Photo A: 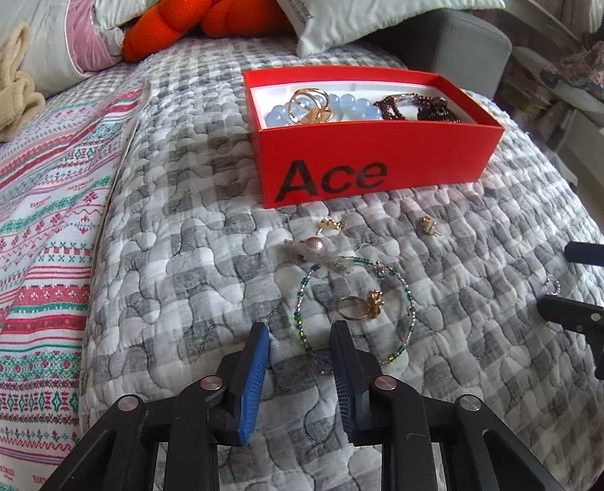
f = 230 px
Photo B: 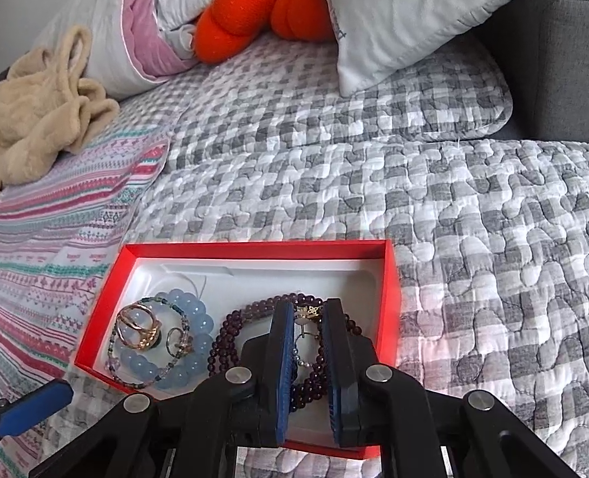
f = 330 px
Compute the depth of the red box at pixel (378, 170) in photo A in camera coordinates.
I'd estimate 6.6 in.

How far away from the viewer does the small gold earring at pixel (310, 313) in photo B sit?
It's roughly 6.0 in from the lens.

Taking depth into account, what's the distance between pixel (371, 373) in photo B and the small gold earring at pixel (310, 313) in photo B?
It comes to 2.9 in.

